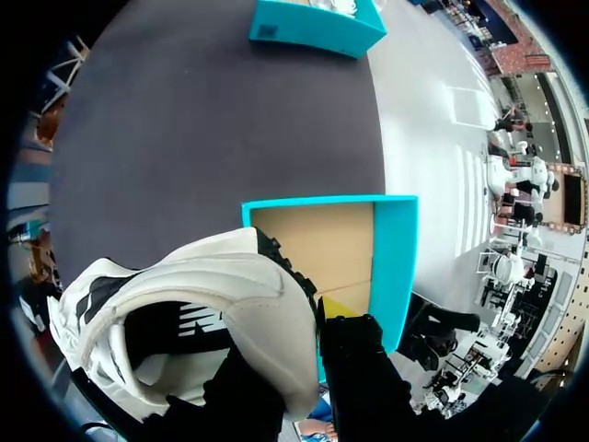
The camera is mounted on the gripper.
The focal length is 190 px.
Would you say the surface at (189, 125) sits under 20 centimetres away from the camera? (Y/N)
Answer:
N
Is the camera closer to the surface at (269, 188) than to the surface at (371, 294)? (Y/N)
Answer:
Y
Which is nearer to the camera, would you say: the surface at (400, 108) or the surface at (345, 111)?
Answer:
The surface at (345, 111)
What distance is the surface at (274, 145) from the camera at?
Answer:
35.3 centimetres
